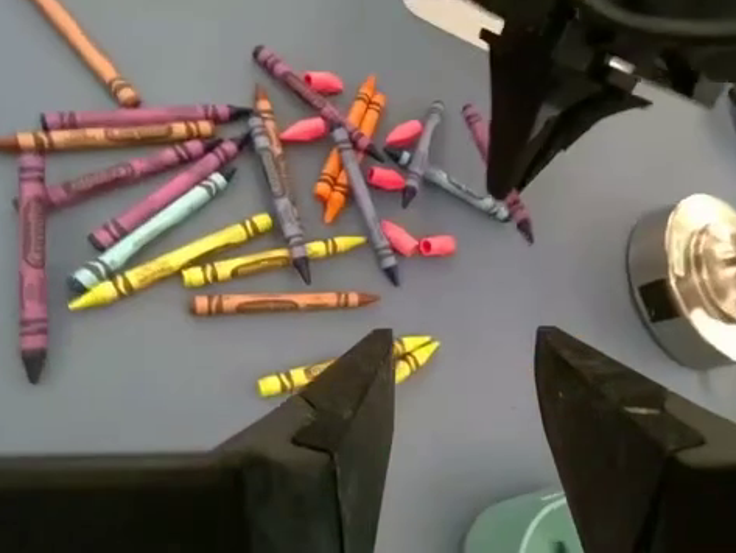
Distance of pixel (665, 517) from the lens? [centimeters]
5.6
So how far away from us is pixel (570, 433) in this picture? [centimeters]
8.3
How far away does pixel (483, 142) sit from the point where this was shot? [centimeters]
32.9
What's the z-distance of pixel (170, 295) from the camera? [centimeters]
23.4
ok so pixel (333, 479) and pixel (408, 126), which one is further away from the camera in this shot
pixel (408, 126)
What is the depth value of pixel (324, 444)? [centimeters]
6.3
